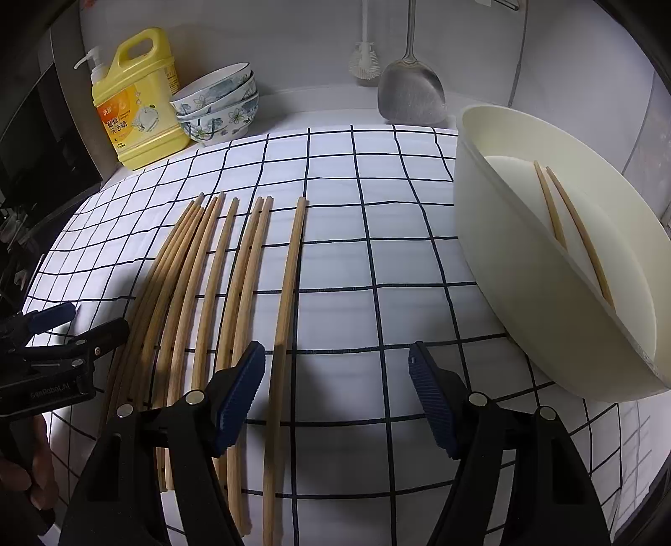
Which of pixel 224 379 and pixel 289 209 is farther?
pixel 289 209

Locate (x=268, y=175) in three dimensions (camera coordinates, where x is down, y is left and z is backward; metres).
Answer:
(-0.108, 0.066, -0.228)

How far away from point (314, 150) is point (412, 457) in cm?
27.0

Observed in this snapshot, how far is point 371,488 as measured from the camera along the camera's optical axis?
95 mm

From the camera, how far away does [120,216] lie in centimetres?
22.1

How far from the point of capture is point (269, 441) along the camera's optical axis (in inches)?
4.22

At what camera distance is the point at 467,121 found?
0.148 m

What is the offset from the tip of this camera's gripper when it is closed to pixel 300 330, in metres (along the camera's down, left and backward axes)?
(-0.012, 0.021, -0.013)

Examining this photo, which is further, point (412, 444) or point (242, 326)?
point (242, 326)

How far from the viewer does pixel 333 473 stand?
0.100 m

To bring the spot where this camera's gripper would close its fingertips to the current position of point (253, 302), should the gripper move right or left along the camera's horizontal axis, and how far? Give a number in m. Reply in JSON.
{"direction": "left", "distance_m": 0.053}

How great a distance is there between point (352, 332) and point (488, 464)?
0.334 feet

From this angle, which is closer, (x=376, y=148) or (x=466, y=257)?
(x=466, y=257)

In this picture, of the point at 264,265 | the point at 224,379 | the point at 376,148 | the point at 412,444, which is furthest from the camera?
the point at 376,148

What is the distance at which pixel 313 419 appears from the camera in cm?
11.5

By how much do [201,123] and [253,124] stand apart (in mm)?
106

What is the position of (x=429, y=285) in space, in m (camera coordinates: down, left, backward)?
(0.000, -0.059, -0.155)

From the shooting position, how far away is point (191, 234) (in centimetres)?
18.9

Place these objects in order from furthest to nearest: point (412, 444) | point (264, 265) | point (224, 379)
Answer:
1. point (264, 265)
2. point (412, 444)
3. point (224, 379)

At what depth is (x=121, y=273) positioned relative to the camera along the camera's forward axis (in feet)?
0.567

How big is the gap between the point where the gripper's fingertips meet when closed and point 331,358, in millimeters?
6

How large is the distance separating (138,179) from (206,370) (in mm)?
297

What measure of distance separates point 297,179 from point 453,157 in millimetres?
169

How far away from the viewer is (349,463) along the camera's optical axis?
10.3 centimetres

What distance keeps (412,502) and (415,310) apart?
10.8 centimetres

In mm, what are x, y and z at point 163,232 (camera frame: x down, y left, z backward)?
(-49, 159, -195)

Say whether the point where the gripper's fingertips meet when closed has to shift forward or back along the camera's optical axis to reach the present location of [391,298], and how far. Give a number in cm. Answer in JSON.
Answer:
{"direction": "forward", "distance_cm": 2.2}
